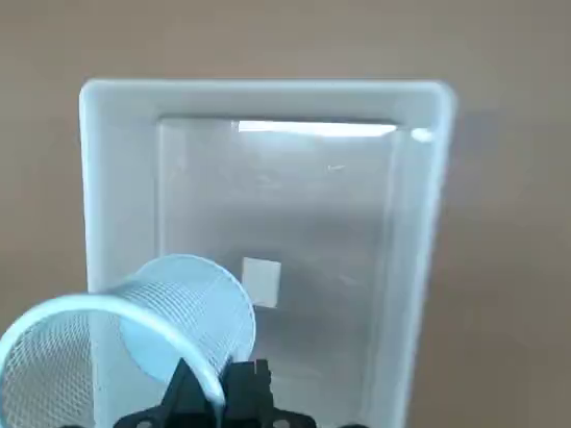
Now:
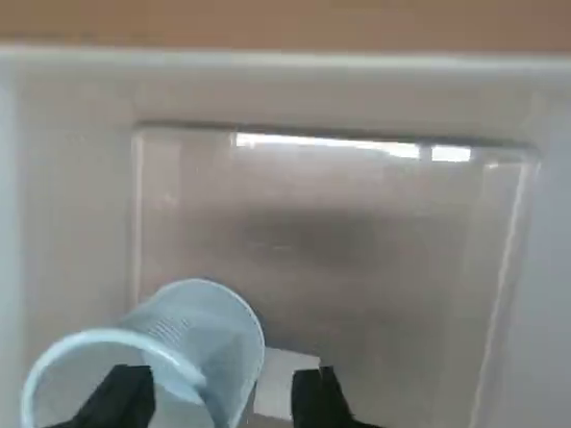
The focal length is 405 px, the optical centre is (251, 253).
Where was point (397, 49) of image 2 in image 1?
[317, 65]
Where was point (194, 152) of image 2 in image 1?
[195, 134]
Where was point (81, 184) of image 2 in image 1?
[128, 155]
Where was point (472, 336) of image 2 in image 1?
[373, 244]
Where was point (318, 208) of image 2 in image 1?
[274, 167]
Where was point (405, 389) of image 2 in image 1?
[334, 282]
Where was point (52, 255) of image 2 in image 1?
[114, 196]
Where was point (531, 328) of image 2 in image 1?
[408, 237]
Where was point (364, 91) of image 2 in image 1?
[298, 92]
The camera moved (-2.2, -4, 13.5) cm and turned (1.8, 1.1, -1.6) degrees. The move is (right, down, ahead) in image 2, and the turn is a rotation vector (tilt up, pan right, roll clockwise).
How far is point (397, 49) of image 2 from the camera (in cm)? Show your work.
In image 1: (317, 65)
Lens distortion: small
With the camera's turn undone = (317, 65) rotated by (-1.8, -1.1, 1.6) degrees = (313, 83)
Disparity in x = 313 - 397 = -84 px
Pixels from centre = 313 - 251 = 62 px
Depth = (focal length × move right - pixels from centre × move ahead) / disparity = (405 × (-2.2) - 62 × 13.5) / (-84) = (-891 - 837) / (-84) = -1728 / (-84) = 20.6 cm
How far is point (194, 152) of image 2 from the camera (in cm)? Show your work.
In image 1: (195, 134)
Lens distortion: small
With the camera's turn undone = (195, 134) rotated by (-1.8, -1.1, 1.6) degrees = (191, 146)
Disparity in y = 146 - 152 = -6 px, too small to triangulate
Depth by eye ≈ 23.4 cm
